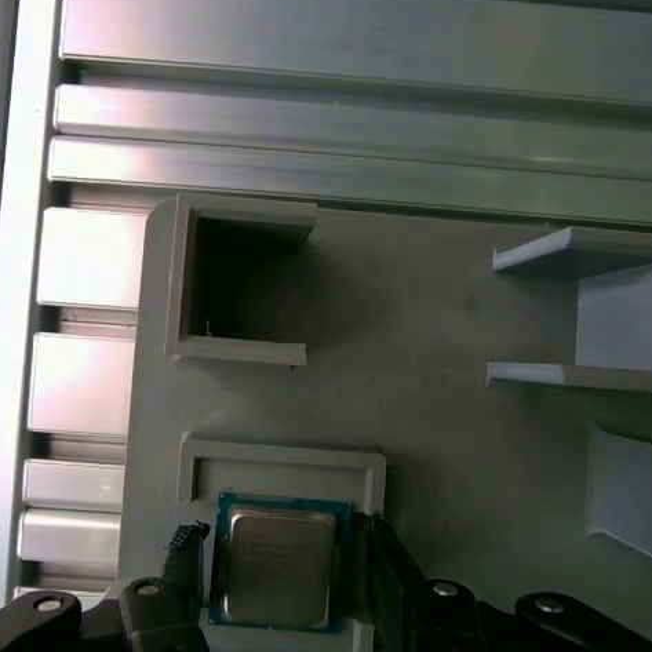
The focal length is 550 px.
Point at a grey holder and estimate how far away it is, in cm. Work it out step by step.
Location: (634, 331)
Opposite edges: (589, 386), (600, 232)
Span in the image = √((600 - 589)² + (386 - 232)²) = 154 px
True span ≈ 3.8 cm
Depth = focal length × true span / span in the image = 550 × 3.8 / 154 = 13.6 cm
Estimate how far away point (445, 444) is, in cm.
16.6
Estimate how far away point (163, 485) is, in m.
0.163
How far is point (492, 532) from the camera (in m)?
0.166
